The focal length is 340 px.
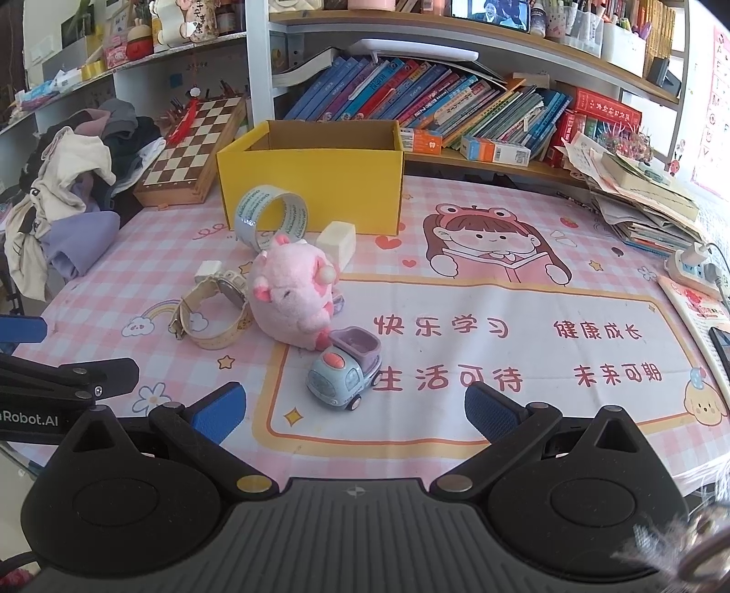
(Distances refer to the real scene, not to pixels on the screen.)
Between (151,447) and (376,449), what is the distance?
0.180 m

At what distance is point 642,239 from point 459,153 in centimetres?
41.6

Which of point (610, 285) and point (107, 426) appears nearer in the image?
point (107, 426)

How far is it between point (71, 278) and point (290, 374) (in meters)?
0.394

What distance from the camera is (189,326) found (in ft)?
1.001

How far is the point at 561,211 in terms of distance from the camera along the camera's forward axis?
548 mm

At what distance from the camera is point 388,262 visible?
0.400 metres

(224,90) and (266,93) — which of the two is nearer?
(266,93)

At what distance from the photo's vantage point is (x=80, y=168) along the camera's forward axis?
0.383m

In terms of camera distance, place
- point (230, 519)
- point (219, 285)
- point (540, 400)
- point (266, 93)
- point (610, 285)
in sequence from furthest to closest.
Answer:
point (266, 93) > point (610, 285) > point (219, 285) > point (540, 400) > point (230, 519)

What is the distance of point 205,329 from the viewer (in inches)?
12.38

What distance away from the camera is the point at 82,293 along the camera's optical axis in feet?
1.166

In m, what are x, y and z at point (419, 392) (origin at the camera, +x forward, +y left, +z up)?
(0.263, -0.054, -0.072)

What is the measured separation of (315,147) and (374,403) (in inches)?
18.85

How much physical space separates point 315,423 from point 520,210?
50.4 centimetres

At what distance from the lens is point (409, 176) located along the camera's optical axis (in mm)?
620

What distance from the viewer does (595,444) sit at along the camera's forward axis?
61mm

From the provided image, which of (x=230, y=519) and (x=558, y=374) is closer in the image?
(x=230, y=519)

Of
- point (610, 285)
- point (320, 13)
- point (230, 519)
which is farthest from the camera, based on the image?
point (320, 13)

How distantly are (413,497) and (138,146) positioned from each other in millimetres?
778

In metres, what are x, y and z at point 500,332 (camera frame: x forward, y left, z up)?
(0.314, -0.146, -0.029)

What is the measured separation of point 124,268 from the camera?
1.297 feet

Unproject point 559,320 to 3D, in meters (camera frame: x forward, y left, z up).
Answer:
(0.327, -0.228, -0.019)
